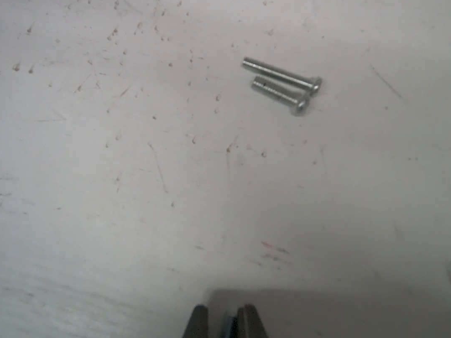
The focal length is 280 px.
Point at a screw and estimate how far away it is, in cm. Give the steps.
Location: (297, 98)
Edge pixels: (252, 86), (307, 105)
Size in the image = sqrt((307 - 252)^2 + (105 - 86)^2) = 58 px
Actual size ≈ 2.3 cm
Depth = focal length * actual size / size in the image = 280 * 2.3 / 58 = 11.1 cm
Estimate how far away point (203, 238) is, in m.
0.104
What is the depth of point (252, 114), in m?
0.114
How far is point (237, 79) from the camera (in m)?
0.118
